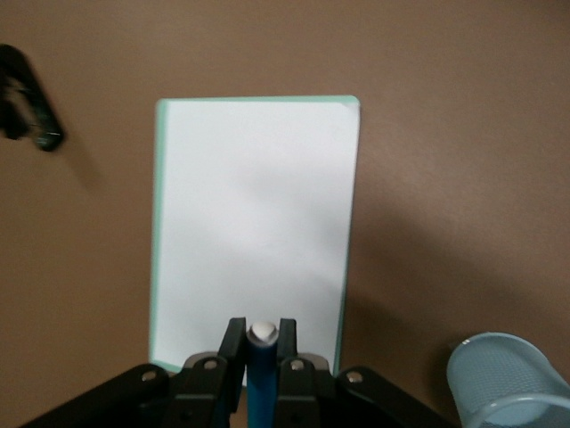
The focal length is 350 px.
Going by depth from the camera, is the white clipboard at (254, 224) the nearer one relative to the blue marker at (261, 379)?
No.
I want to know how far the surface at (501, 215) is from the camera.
About 287 millimeters.
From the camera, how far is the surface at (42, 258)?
About 453 millimeters.
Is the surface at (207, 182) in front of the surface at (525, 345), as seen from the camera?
No.
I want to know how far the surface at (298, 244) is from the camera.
About 342 millimeters.
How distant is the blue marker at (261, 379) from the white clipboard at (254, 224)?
About 219 millimeters.
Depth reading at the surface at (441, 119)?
About 297 millimeters.
